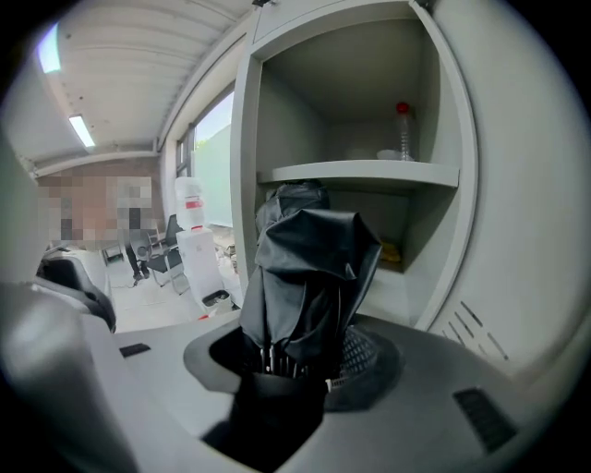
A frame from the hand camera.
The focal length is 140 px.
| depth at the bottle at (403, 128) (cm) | 25.3 |
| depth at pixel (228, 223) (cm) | 161.1 |
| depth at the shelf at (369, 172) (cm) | 14.0 |
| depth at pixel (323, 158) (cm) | 40.8 |
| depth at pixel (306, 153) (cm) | 31.4 |
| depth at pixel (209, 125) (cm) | 152.8 |
